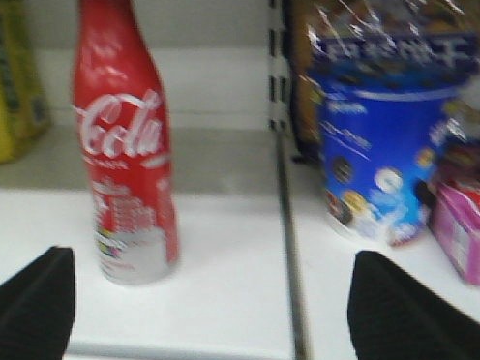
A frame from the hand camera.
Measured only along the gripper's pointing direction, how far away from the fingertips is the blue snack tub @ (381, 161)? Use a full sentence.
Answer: The blue snack tub @ (381, 161) lies ahead of the gripper tips, along the gripper axis, by 0.175m.
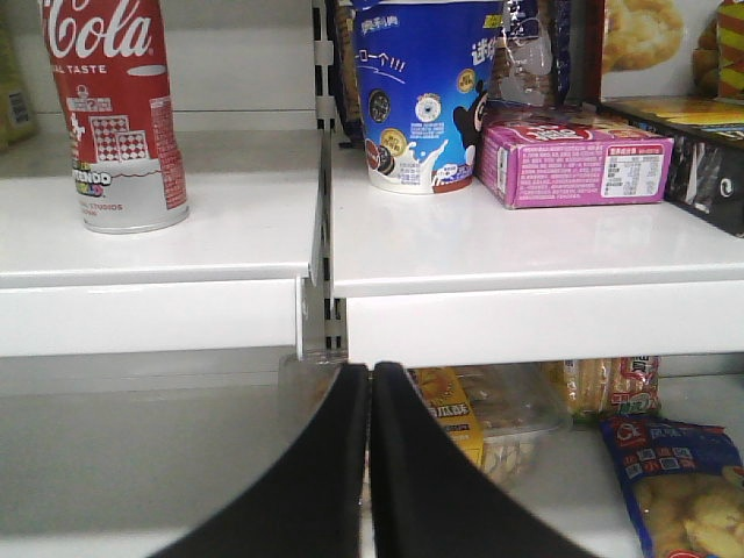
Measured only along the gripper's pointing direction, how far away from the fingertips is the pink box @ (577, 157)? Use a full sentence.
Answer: The pink box @ (577, 157) lies ahead of the gripper tips, along the gripper axis, by 0.196m.
